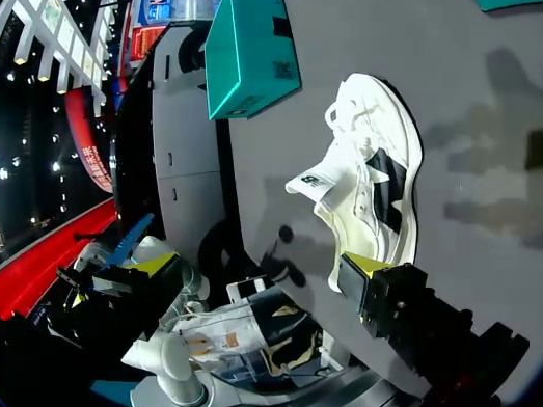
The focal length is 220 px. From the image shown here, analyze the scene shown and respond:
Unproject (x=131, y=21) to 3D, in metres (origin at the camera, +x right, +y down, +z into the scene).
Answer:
(-4.039, -5.129, 3.693)

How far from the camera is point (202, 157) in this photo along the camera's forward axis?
2.533 m

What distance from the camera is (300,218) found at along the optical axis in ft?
1.821

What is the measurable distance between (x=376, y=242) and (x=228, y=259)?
9.144 ft

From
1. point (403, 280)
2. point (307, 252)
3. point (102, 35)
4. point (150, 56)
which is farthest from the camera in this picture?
point (102, 35)

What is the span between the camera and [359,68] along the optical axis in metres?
0.278

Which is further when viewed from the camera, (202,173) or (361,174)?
(202,173)

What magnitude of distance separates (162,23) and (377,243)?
22.999 ft

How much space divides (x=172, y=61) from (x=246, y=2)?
250.1 centimetres

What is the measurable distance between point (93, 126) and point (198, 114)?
4003 mm

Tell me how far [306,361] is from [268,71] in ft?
6.127

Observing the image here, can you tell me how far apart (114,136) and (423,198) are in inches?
109.74

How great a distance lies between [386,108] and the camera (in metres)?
0.219

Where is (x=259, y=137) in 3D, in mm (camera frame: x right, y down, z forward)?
(-40, -214, 695)

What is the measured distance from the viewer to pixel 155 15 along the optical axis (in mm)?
3867

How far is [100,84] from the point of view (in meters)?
3.886

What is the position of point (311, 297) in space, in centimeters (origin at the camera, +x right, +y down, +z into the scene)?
(11.2, 26.1, 56.3)

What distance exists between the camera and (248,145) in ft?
2.612

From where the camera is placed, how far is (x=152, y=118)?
2.184 m

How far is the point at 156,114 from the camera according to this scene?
219.1 cm

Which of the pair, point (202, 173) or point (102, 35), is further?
point (102, 35)

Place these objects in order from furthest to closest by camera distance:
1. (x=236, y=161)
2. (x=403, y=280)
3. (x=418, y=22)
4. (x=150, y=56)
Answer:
(x=150, y=56) > (x=236, y=161) > (x=418, y=22) > (x=403, y=280)
